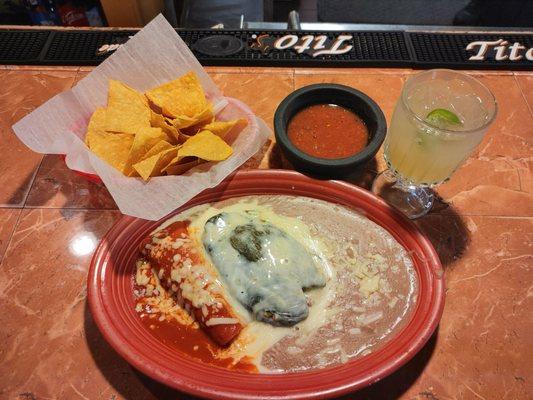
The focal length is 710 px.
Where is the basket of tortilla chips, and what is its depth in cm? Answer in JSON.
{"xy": [147, 126], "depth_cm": 71.7}
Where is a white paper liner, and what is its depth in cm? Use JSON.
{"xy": [141, 75], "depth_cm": 77.5}
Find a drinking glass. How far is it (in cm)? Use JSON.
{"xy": [432, 135], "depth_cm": 65.0}
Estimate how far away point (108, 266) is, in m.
0.656
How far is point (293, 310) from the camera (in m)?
0.624
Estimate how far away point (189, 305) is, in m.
0.633
